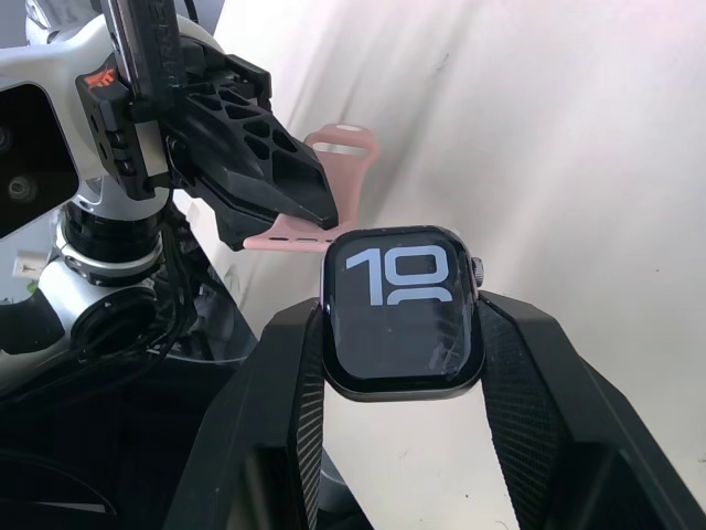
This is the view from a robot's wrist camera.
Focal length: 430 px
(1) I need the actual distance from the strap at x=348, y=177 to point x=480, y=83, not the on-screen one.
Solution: around 11.0 cm
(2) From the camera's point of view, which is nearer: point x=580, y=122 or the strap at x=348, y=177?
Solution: the strap at x=348, y=177
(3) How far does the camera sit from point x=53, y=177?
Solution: around 14.7 cm
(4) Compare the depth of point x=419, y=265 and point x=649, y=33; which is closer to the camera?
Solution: point x=419, y=265
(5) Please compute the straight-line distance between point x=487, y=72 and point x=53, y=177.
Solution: around 19.1 cm
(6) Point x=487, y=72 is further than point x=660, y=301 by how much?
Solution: around 7.2 cm
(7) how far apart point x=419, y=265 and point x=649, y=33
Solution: around 13.6 cm
